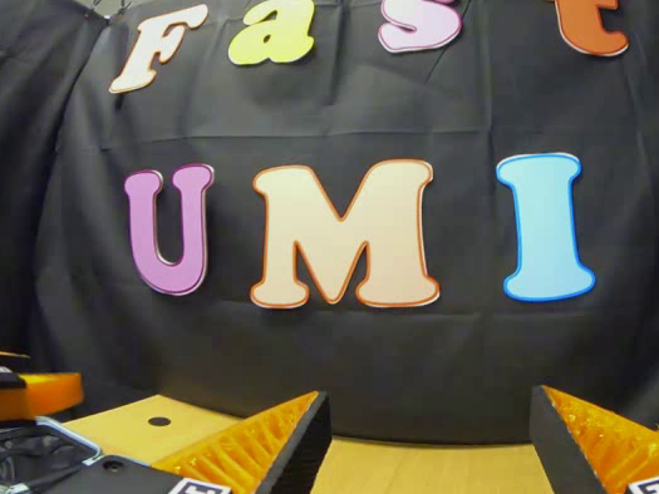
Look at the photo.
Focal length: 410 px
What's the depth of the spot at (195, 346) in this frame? 870 mm
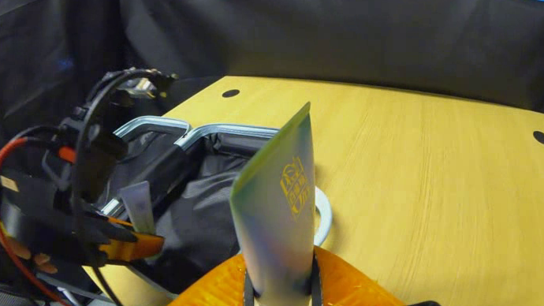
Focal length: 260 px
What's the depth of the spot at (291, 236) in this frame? 95 mm
